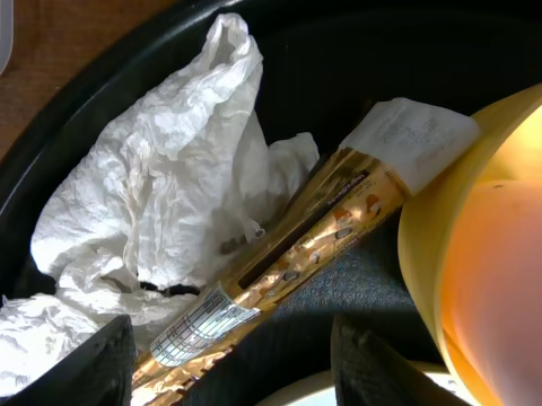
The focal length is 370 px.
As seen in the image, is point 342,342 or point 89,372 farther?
point 342,342

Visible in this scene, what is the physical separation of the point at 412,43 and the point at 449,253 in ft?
0.25

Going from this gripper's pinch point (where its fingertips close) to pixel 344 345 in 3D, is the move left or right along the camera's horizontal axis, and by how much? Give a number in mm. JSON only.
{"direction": "right", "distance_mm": 27}

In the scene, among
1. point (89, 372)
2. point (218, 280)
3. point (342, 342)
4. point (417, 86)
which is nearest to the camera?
point (89, 372)

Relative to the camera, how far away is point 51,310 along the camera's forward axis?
0.12 metres

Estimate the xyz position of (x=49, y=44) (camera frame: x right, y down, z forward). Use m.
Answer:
(-0.078, -0.056, 0.121)

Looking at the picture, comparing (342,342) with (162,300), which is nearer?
(342,342)

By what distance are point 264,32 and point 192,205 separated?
0.06m

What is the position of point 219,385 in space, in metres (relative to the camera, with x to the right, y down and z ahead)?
(-0.022, 0.078, 0.155)

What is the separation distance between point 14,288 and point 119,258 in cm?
5.0

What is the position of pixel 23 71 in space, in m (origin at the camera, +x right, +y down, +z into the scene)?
(-0.087, -0.047, 0.121)

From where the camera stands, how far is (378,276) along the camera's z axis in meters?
0.15

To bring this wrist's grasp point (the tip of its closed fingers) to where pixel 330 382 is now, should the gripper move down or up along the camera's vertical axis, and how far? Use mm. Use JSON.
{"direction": "down", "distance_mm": 33}

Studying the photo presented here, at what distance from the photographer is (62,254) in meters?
0.12

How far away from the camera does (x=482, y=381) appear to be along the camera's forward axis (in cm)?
11.2

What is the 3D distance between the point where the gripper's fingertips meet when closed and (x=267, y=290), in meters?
0.02

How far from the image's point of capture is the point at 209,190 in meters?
0.11

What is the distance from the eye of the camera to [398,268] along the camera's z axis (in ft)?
0.51

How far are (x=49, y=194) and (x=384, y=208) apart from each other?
110 mm

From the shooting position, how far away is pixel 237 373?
155 millimetres

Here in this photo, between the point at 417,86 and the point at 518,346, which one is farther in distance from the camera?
the point at 417,86

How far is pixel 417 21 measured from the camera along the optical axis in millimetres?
132

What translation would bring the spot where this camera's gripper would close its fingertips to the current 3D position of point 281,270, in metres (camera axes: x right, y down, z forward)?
(0.013, -0.015, 0.010)

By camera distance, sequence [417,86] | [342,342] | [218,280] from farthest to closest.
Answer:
[417,86] > [218,280] > [342,342]

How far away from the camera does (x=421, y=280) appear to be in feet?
0.38

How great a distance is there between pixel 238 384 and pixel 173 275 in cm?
7.3

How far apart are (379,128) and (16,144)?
11.2cm
